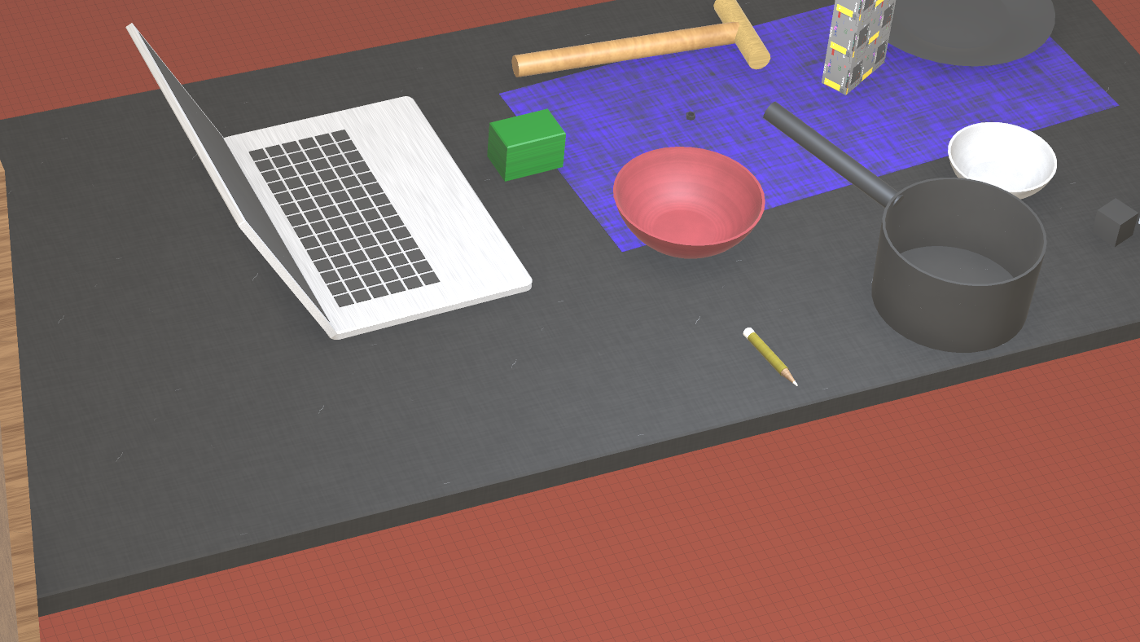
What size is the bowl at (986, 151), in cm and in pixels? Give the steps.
Real span ≈ 11.8 cm
Edges: (951, 139), (1053, 174)
Apparent span = √((1053 − 951)² + (174 − 139)²) = 108 px
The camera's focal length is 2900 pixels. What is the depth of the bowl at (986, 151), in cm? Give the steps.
Depth = focal length × real span ÷ apparent span = 2900 × 11.8 ÷ 108 = 316.9 cm
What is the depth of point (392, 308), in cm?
295.4
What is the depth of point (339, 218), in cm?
304.9
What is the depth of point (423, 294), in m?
2.973
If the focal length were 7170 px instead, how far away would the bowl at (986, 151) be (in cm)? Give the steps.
Depth = focal length × real span ÷ apparent span = 7170 × 11.8 ÷ 108 = 783.4 cm
